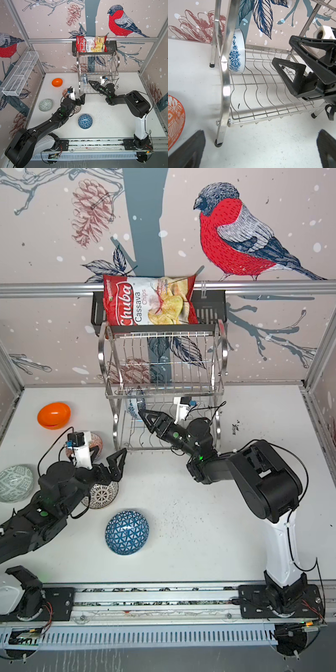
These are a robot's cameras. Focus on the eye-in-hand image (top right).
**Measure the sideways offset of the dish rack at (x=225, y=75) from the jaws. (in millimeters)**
51 mm to the left

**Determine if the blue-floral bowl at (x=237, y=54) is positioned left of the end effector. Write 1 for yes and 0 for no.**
1

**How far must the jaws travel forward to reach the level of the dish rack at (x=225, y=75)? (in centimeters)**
9.4 cm

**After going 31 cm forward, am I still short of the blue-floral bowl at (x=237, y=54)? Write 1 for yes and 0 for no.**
0

